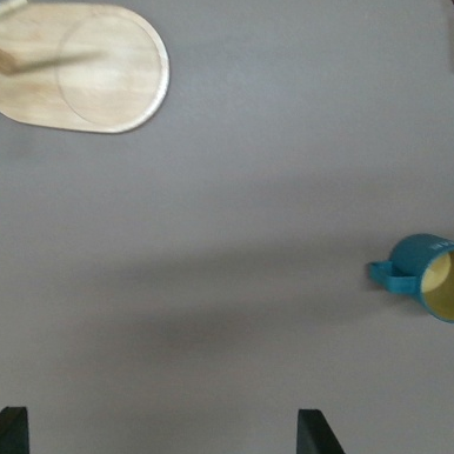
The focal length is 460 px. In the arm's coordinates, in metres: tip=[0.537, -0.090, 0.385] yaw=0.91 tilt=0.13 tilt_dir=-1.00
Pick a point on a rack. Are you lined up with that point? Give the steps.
Rack: at (78, 66)
Going straight down, the gripper lands at: (198, 228)
Gap right in the image ≈ -0.131 m
Gap up in the image ≈ 0.185 m
Image right, in the arm's axes = (cos(yaw), sin(yaw)) = (cos(0.91), sin(0.91)) = (0.614, 0.790)
Image up, in the arm's axes = (-sin(yaw), cos(yaw)) = (-0.790, 0.614)
Move = gap right × image right + gap up × image up = -0.131 × (0.614, 0.790) + 0.185 × (-0.790, 0.614) = (-0.227, 0.010) m
Goal = tip + move = (0.537, -0.090) + (-0.227, 0.010) = (0.310, -0.080) m
Length of the move = √((-0.227)² + 0.010²) = 0.227 m
Lined up (within 0.02 m)? 0.227 ≥ 0.02, so no
